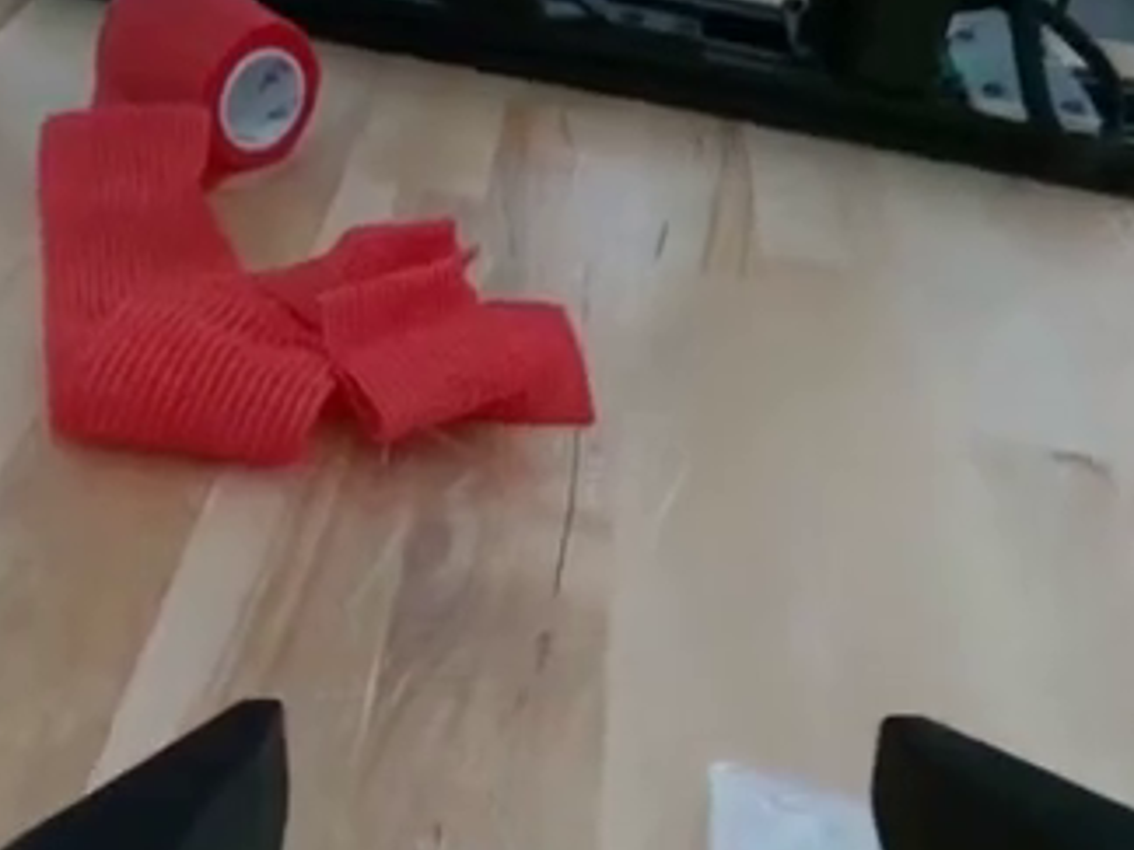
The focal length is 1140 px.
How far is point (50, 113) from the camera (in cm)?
31.3
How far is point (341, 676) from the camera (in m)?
0.21
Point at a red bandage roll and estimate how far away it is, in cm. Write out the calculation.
Pixel: (201, 50)
Edges: (111, 8), (295, 135)
Span in the image = sqrt((295 - 111)**2 + (135 - 8)**2) = 224 px
Physical span ~ 6.1 cm
Distance from the camera = focal length * physical span / span in the image = 1140 * 6.1 / 224 = 31.0 cm
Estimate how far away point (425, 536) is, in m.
0.24
